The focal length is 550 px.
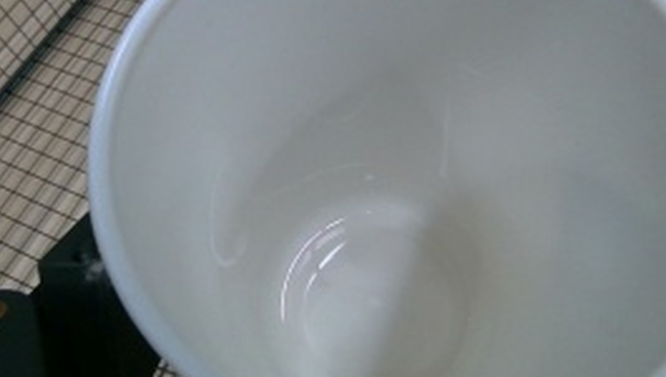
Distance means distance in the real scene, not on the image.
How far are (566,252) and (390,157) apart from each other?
3.8cm

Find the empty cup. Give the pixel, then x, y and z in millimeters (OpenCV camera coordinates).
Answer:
[433,164], at (19, -5, 101)

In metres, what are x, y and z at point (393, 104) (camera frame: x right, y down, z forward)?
(0.010, -0.014, 0.092)

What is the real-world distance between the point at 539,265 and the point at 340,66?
0.141 feet

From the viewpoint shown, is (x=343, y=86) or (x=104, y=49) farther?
(x=104, y=49)

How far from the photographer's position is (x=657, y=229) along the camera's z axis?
6.0cm

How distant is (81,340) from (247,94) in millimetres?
39

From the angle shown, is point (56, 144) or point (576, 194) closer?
point (576, 194)

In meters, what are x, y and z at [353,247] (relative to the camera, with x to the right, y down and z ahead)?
(0.004, 0.012, 0.118)

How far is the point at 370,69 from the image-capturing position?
0.085 m

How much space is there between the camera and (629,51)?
5.9 cm

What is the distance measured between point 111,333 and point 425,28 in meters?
0.059

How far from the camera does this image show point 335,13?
74 mm

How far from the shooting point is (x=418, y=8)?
0.243ft

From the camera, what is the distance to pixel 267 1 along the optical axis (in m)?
0.067

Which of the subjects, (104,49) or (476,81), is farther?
(104,49)

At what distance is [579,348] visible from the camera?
64 millimetres

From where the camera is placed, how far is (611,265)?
0.218 feet
